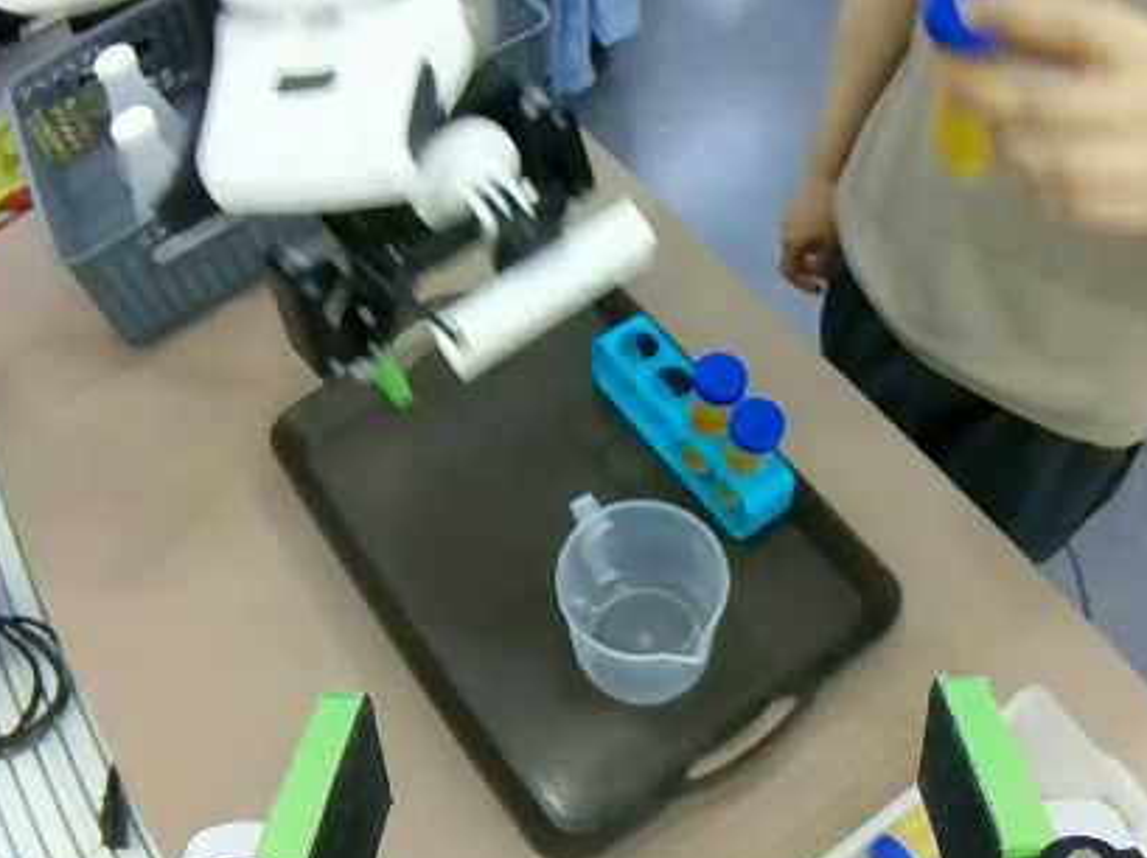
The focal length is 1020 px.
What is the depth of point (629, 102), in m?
2.26
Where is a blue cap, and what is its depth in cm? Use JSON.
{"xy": [722, 379], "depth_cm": 62.1}
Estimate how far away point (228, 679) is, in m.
0.65
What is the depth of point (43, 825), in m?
0.71
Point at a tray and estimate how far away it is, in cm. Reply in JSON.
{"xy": [441, 500], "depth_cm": 71.0}
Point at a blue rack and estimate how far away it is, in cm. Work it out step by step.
Pixel: (640, 365)
Edge pixels: (606, 334), (775, 517)
Size in pixels = sqrt((775 - 606)**2 + (517 - 334)**2) = 249 px
True size ~ 17.4 cm
Depth = focal length * true size / size in pixels = 1020 * 17.4 / 249 = 71.3 cm
